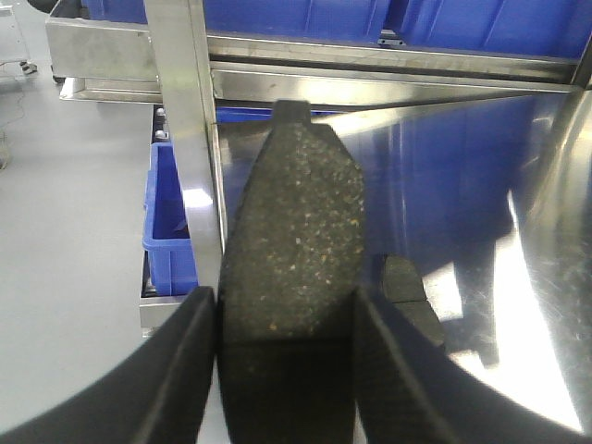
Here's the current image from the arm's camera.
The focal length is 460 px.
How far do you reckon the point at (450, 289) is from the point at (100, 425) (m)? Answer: Around 0.36 m.
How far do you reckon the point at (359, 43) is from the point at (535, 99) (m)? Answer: Around 0.27 m.
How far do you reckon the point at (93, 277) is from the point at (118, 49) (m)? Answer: Around 1.01 m.
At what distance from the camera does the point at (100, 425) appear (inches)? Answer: Around 3 in.
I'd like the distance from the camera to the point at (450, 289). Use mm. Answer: Around 390 mm.
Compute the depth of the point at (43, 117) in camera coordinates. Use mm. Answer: Around 2153 mm.
